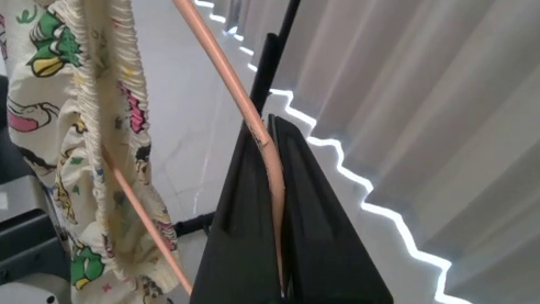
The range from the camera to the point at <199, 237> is 121.3 centimeters.
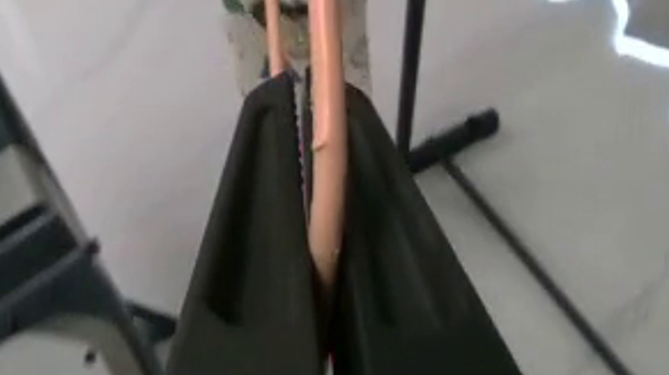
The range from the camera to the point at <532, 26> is 146.0 centimeters.
